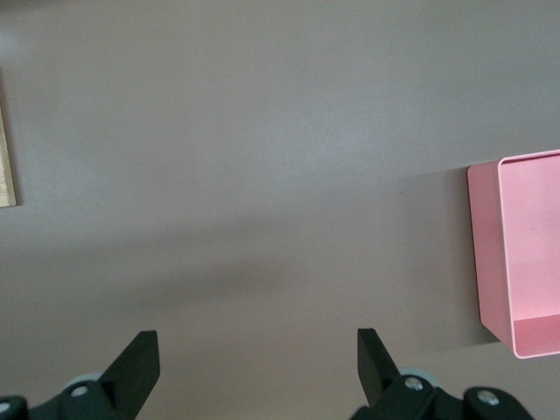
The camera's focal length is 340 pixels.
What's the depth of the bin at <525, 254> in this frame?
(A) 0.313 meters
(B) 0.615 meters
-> (B)
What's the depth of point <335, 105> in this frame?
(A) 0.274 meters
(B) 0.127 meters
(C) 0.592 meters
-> (C)
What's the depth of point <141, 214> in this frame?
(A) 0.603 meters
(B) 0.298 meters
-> (A)
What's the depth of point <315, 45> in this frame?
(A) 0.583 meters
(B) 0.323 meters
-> (A)
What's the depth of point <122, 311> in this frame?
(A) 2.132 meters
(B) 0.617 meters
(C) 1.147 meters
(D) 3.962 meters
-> (B)
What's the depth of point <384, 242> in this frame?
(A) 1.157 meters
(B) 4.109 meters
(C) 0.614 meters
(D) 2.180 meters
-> (C)
